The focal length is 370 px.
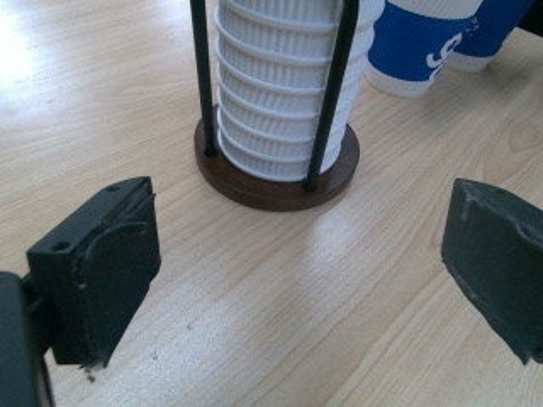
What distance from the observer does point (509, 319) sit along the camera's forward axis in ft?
0.254

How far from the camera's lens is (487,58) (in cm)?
34.1

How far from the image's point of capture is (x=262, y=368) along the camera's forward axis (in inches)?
6.37

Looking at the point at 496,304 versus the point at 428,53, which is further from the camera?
the point at 428,53

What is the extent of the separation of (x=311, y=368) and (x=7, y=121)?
24.4cm

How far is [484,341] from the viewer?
7.04 inches

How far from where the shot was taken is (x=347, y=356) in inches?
6.62

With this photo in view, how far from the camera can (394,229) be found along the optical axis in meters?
0.218

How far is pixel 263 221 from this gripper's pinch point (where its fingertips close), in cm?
10.3

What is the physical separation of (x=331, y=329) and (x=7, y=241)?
6.66 inches

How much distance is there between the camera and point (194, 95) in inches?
11.07

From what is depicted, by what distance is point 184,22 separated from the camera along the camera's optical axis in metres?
0.354

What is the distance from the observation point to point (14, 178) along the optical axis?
21.5 cm

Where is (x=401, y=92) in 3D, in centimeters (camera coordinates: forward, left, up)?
(30.6, -10.9, 9.3)

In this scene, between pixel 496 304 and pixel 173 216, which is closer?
pixel 496 304

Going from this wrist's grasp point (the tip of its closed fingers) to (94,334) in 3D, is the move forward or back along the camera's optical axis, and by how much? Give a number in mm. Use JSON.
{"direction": "back", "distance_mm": 39}

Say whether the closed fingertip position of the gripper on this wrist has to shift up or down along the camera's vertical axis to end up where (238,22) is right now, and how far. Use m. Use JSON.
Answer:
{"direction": "up", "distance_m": 0.081}

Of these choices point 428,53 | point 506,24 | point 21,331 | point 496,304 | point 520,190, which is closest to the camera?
point 21,331

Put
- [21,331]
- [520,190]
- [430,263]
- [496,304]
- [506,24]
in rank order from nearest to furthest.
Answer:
[21,331]
[496,304]
[430,263]
[520,190]
[506,24]

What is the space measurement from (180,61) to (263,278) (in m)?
0.211

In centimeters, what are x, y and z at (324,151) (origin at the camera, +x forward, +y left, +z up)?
(21.1, -3.1, 3.0)

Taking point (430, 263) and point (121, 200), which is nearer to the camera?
point (121, 200)

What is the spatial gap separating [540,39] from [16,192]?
0.535m

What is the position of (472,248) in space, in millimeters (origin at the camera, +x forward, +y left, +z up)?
(89, -49, -11)

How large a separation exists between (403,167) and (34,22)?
0.336 metres

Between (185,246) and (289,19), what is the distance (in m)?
0.121

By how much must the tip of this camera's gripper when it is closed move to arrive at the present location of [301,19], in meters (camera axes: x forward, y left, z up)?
(0.035, 0.000, 0.076)
